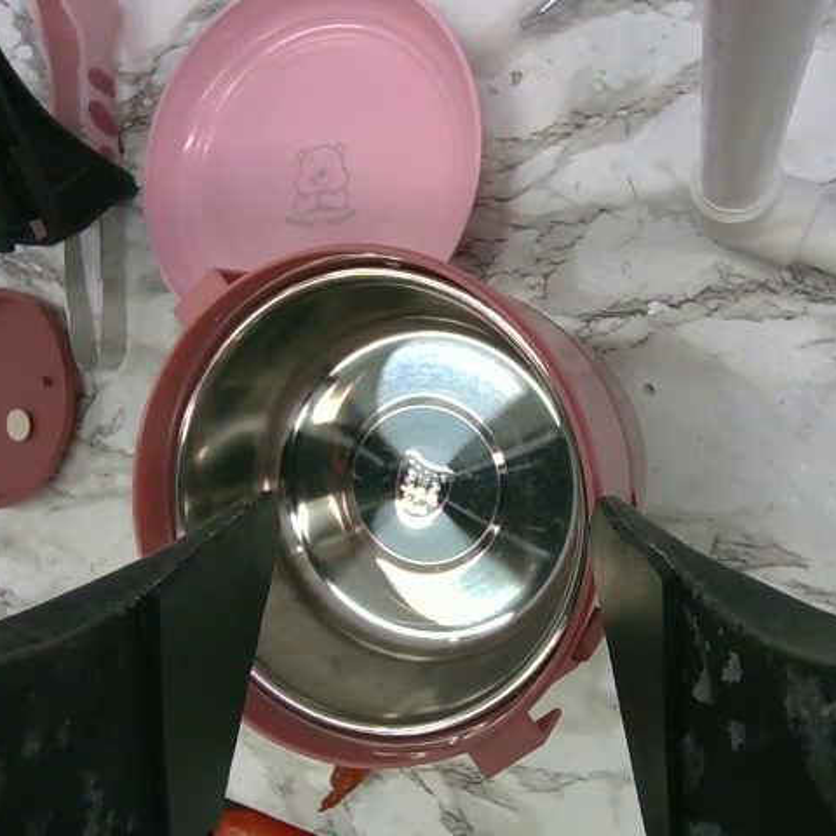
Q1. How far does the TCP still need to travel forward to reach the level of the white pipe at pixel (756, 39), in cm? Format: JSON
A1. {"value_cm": 7.4}

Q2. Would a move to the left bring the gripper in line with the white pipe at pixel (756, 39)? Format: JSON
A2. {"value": false}

